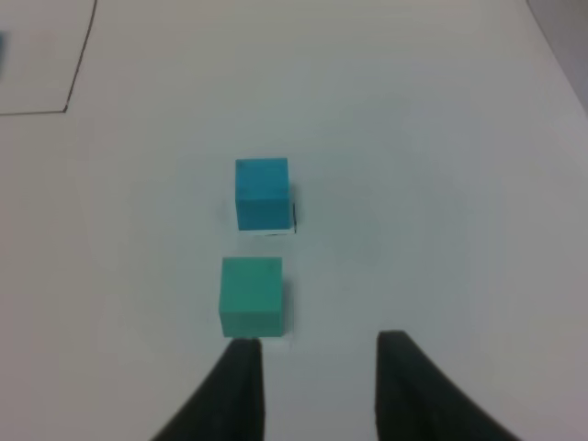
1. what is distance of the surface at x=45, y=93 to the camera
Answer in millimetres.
534 mm
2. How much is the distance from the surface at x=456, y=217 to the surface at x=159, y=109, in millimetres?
285 mm
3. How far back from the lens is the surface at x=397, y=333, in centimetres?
38.0 cm
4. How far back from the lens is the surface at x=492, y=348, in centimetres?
38.6 cm
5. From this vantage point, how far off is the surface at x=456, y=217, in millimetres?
456 mm
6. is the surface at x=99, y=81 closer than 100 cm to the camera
yes
